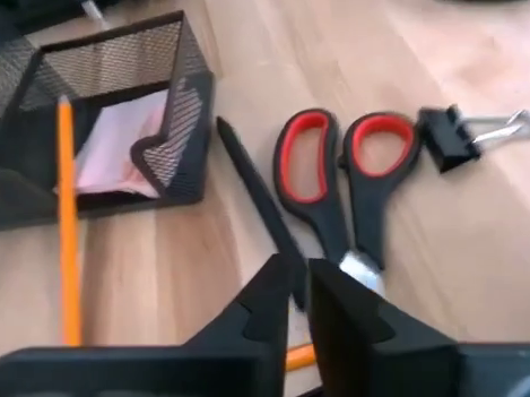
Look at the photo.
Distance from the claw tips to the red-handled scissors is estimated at 0.073 m.
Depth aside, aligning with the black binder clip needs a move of 0.080 m to the right and 0.020 m up.
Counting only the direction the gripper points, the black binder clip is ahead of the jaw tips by 0.078 m.
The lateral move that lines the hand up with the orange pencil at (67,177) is 0.121 m to the left.
